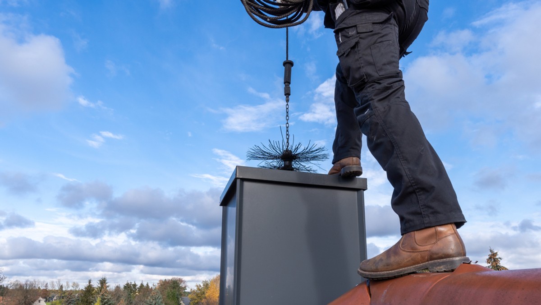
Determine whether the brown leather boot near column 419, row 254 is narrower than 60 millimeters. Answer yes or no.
No
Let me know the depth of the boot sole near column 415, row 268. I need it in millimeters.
About 1493 millimeters
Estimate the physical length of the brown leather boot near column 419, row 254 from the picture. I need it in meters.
About 0.291 meters
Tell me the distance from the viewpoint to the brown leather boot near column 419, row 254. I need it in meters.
About 1.505 meters
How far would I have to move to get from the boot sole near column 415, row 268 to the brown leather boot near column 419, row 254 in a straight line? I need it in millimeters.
About 39 millimeters
